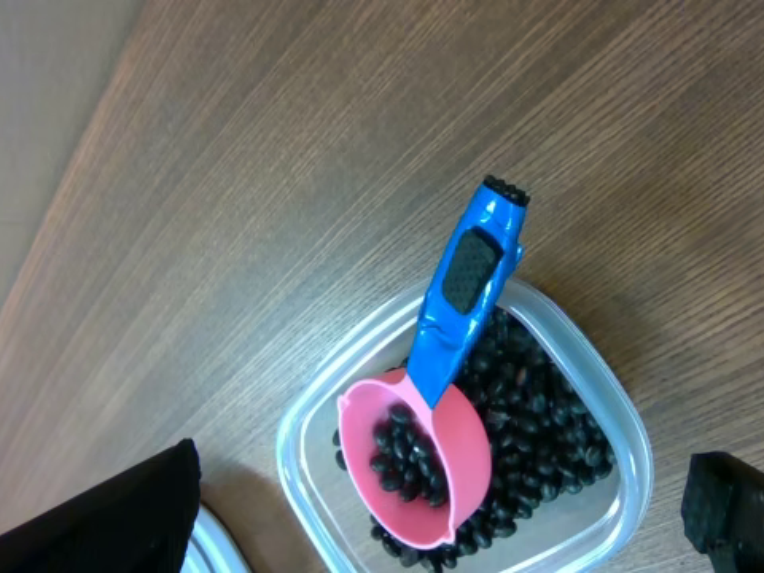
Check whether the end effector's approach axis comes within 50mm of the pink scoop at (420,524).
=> Nope.
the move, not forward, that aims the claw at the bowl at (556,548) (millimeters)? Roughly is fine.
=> 40mm right, 98mm down.
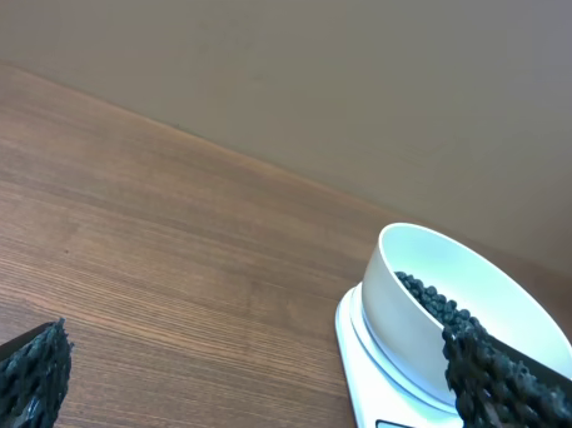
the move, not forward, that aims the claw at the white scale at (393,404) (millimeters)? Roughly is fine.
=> 92mm right, 189mm down.
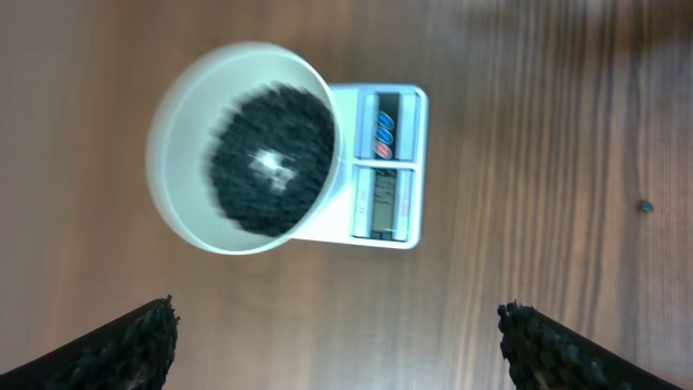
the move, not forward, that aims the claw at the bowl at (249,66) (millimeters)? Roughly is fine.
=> 84mm left, 40mm up.
